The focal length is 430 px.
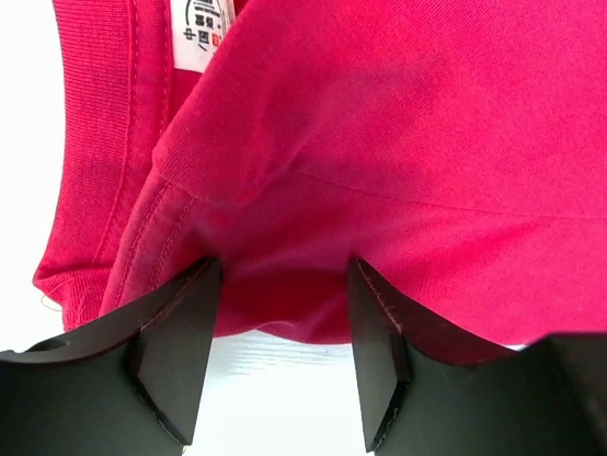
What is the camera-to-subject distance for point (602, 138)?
0.131 metres

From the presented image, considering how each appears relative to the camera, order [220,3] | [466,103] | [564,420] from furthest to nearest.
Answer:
1. [466,103]
2. [220,3]
3. [564,420]

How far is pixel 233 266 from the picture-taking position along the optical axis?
5.67 inches

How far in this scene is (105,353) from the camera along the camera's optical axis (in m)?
0.068

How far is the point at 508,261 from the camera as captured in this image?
0.509ft

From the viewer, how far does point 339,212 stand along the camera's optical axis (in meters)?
0.138

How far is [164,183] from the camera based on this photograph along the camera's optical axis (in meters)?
0.110

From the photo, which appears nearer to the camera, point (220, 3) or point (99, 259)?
point (220, 3)

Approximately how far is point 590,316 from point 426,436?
0.144 m

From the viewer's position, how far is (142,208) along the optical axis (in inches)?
4.51

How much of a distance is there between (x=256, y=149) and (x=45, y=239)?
0.081m

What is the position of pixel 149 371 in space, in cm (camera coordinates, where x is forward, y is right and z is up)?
(8.3, -3.0, -2.8)

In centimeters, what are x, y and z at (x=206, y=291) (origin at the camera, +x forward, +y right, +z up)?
(13.0, -2.9, -1.9)

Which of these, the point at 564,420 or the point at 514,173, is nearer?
the point at 564,420

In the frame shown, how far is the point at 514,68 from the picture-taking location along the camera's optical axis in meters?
0.117

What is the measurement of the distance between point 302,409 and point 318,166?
0.403 feet

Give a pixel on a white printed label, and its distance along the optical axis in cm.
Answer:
(203, 26), 10.3 cm

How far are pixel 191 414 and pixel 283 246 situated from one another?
57 mm
